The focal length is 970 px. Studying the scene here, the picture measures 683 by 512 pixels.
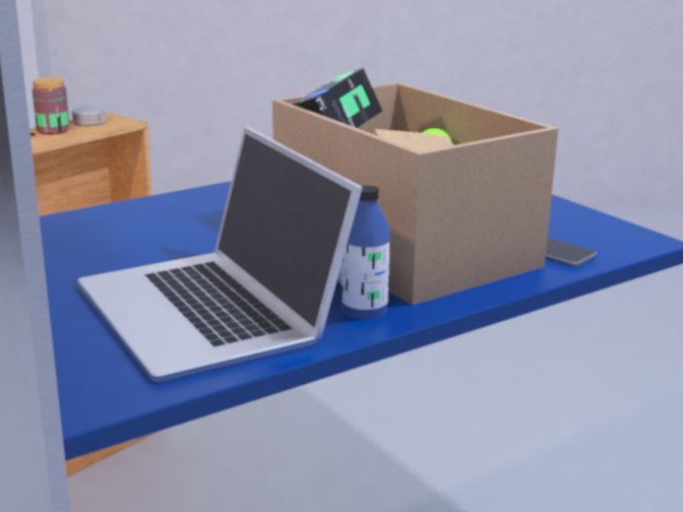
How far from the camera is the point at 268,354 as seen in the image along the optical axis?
122.2 centimetres

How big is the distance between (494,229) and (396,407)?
1586 millimetres

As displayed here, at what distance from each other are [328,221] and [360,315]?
0.153m

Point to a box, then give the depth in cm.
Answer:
(345, 100), 154.3 cm

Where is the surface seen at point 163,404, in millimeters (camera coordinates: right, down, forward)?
(-205, 171, 1111)

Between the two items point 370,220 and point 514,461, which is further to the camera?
point 514,461

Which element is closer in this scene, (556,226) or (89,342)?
(89,342)

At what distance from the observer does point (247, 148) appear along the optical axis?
1.455 meters

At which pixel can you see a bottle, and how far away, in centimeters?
(366, 260), 129.7 centimeters

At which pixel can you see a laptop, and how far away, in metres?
(245,273), 1.426 metres

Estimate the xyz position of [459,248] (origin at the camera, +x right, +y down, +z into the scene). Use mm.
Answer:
(169, -11, 1395)

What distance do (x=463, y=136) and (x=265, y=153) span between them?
0.365m

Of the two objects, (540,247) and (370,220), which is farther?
(540,247)

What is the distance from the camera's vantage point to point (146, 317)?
1296mm

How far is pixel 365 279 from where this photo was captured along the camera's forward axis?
1.307 m

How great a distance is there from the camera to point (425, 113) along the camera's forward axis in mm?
1663

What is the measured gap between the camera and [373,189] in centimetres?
129.0

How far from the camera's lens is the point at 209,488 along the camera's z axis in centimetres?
253.3

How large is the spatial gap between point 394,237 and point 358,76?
0.325 m

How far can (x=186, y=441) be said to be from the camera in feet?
8.974
